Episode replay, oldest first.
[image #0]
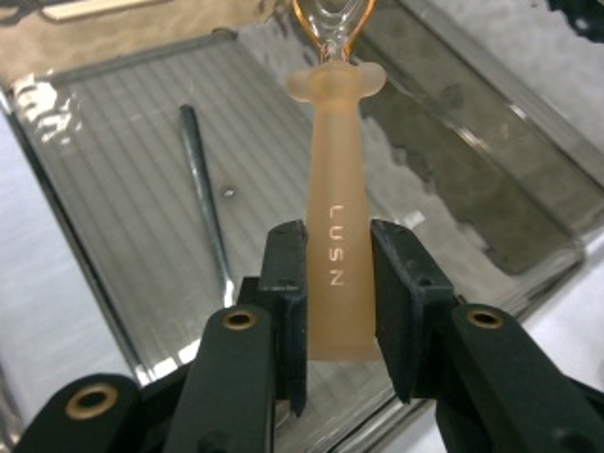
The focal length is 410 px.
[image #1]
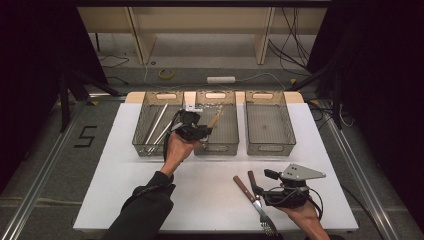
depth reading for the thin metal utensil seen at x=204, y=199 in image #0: 22.1 centimeters
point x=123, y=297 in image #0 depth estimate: 18.7 centimeters
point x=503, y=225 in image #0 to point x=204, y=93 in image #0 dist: 20.5 centimeters
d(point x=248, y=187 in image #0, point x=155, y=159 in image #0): 5.4 centimeters
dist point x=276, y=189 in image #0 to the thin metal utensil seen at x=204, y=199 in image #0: 4.0 centimeters
